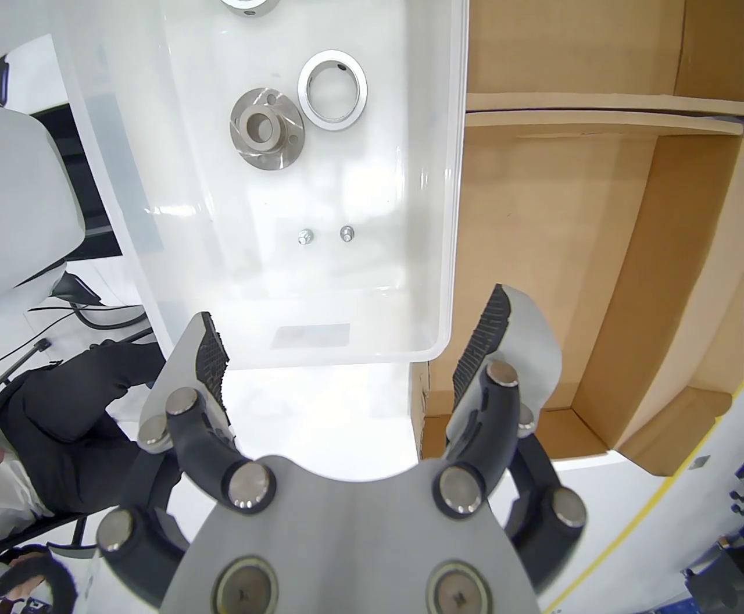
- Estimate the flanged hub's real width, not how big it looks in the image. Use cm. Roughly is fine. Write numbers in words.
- five centimetres
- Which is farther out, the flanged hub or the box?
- the box
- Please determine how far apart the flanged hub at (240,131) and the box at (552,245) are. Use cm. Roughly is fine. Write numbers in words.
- twenty-eight centimetres
